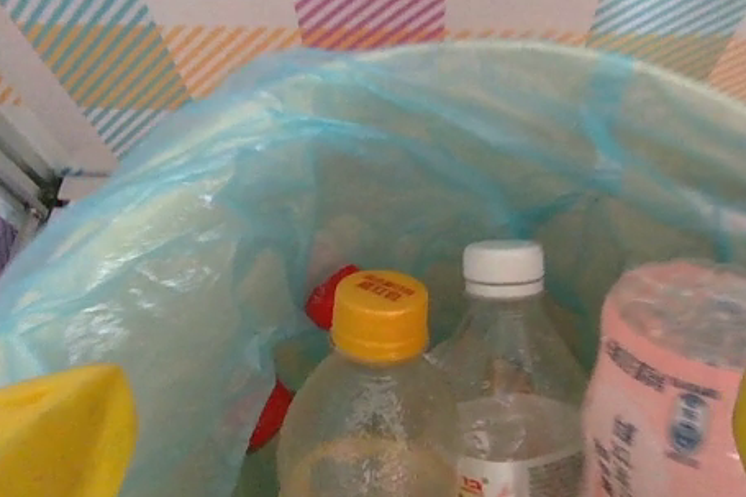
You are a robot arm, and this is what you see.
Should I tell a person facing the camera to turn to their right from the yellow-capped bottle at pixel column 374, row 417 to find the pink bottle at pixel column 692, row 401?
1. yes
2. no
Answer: 2
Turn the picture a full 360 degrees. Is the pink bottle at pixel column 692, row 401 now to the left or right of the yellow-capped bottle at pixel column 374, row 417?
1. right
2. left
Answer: 1
